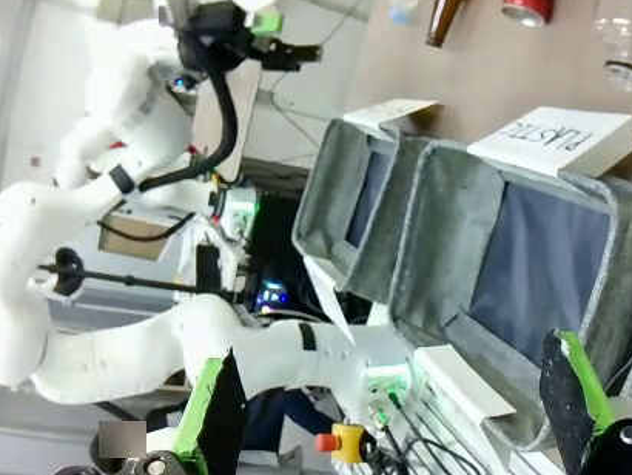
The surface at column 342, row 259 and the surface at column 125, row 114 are 398 mm apart.
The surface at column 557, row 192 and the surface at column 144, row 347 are 619 mm apart.
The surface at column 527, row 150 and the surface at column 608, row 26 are 167 mm apart.
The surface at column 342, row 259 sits 887 mm from the camera.
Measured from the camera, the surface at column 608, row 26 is 469 mm away.
